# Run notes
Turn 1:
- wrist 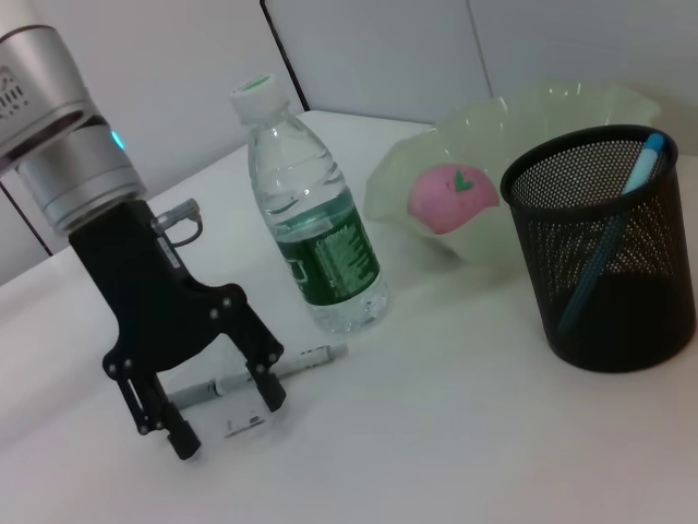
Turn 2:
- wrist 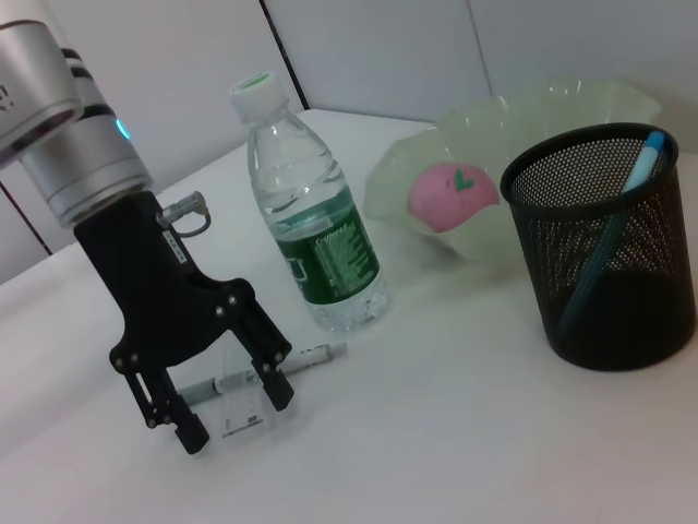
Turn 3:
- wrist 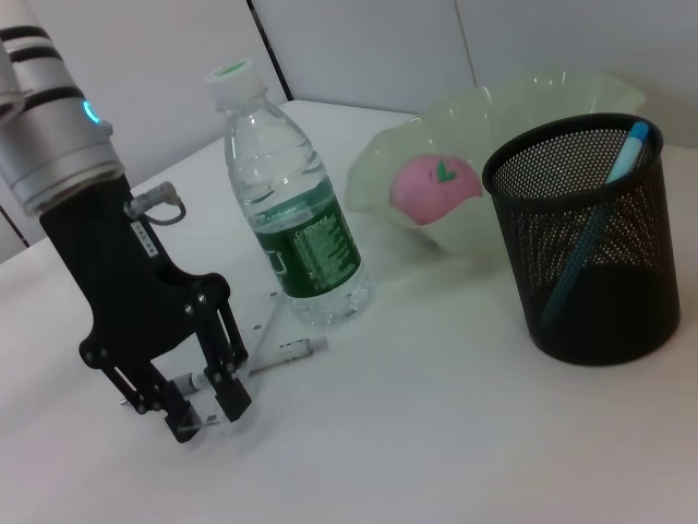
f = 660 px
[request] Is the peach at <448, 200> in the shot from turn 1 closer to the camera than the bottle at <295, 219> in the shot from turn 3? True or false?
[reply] False
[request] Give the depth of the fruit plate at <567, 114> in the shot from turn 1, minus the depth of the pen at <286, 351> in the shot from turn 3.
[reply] 10.8 centimetres
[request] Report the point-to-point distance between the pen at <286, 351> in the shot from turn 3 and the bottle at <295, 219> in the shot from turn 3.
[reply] Roughly 9.0 centimetres
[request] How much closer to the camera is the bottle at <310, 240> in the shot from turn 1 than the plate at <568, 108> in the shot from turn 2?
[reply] 11.9 centimetres
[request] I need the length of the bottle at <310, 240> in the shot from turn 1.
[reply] Roughly 17.9 centimetres
